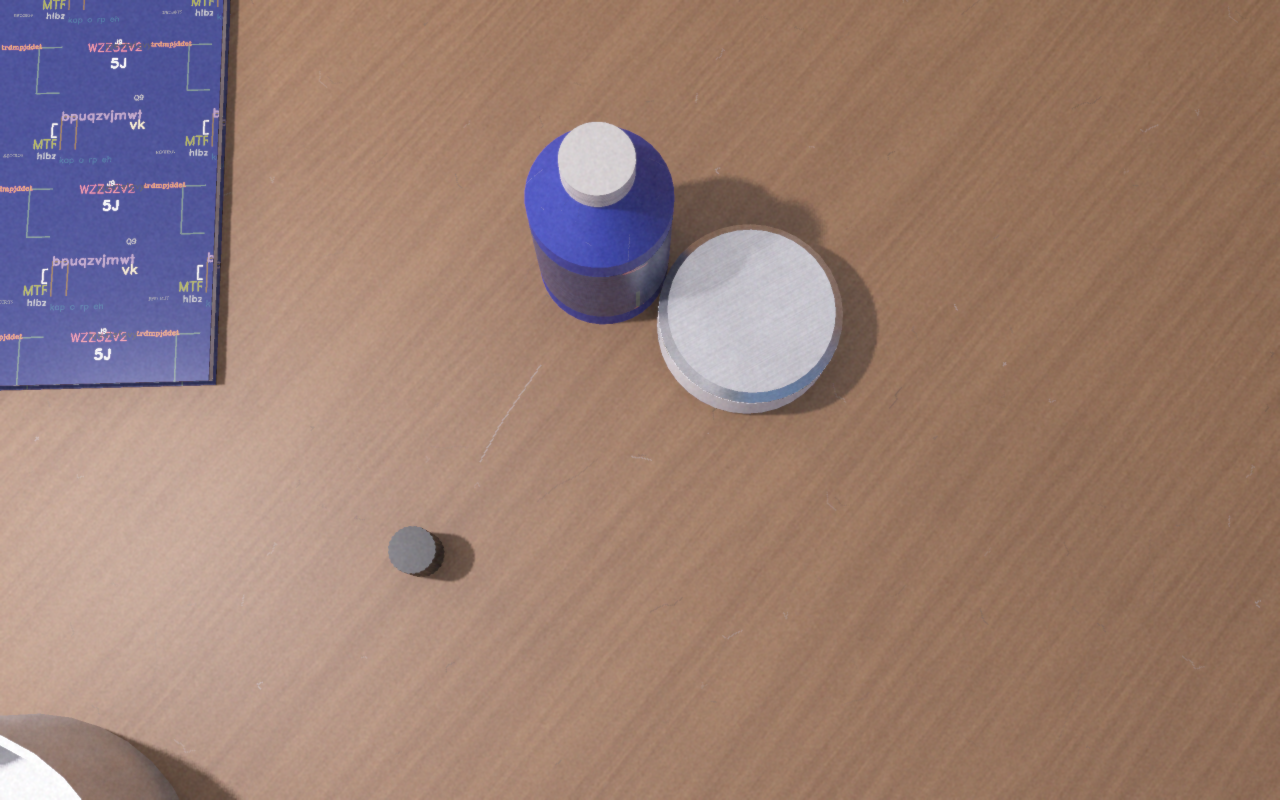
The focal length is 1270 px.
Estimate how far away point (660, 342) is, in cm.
59.8
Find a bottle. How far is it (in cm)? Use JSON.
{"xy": [601, 221], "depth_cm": 50.6}
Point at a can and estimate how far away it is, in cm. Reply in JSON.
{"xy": [748, 318], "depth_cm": 57.9}
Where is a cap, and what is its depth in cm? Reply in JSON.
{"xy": [416, 551], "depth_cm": 56.5}
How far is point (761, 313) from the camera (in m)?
0.580
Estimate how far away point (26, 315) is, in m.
0.601
